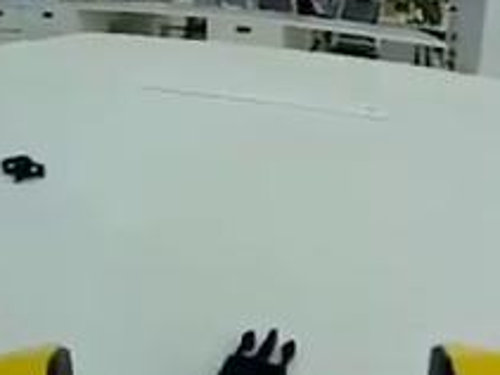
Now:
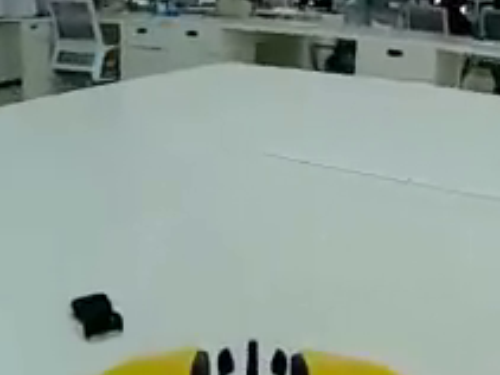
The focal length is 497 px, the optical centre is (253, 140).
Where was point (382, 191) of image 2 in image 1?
[230, 109]
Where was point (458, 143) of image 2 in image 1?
[295, 83]
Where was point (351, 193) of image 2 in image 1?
[204, 110]
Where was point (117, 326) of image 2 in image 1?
[36, 178]
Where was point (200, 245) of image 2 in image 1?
[88, 139]
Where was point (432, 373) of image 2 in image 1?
[274, 196]
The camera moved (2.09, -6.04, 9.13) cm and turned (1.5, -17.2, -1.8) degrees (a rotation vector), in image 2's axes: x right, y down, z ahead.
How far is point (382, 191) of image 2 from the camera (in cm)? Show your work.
In image 1: (230, 109)
Lens distortion: small
With the camera's turn undone = (230, 109) rotated by (-1.5, 17.2, 1.8) degrees = (383, 123)
Shift in y = 123 - 191 = -68 px
Pixels from centre = 123 - 140 = -17 px
Depth = (focal length * move down - pixels from centre * move ahead) / shift = (497 * (-6.04) - (-17) * 9.13) / (-68) = (-3001.88 - (-155.21)) / (-68) = -2846.67 / (-68) = 41.9 cm
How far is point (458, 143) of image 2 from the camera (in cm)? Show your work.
In image 1: (295, 83)
Lens distortion: too large to triangulate
Estimated depth ~ 55.7 cm
